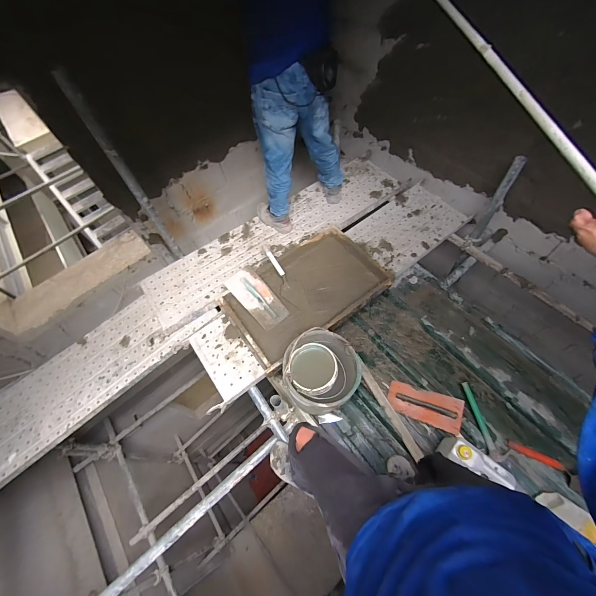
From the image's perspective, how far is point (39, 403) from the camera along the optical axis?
144.7cm

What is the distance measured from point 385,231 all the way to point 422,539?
5.218 feet

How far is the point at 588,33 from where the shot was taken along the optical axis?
1146 mm

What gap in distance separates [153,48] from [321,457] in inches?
78.96

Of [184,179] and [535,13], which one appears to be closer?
[535,13]

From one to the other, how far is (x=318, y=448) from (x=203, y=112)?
196.0 centimetres

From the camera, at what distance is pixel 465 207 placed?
197.5 centimetres

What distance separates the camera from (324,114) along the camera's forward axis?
4.446 feet

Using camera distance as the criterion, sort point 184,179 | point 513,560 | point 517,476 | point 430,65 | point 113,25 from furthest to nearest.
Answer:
point 184,179 → point 430,65 → point 113,25 → point 517,476 → point 513,560

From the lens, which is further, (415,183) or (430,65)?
(415,183)

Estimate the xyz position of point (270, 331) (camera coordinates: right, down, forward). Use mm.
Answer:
(-138, 169, 1437)

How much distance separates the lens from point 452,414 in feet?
4.212

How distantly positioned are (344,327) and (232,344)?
606 millimetres

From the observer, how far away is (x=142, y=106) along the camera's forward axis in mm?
1565

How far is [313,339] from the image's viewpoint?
126.4cm

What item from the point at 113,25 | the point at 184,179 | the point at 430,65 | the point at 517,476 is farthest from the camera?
the point at 184,179

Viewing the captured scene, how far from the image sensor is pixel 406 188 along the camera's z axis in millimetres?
1941

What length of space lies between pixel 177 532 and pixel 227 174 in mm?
2101

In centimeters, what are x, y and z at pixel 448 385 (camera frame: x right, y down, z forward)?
(72.7, 42.1, 138.5)

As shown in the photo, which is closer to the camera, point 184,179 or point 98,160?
point 98,160

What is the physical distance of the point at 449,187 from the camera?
1964 millimetres

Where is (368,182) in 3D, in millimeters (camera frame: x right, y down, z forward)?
(481, -791, 1964)

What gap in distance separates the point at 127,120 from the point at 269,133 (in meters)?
0.858
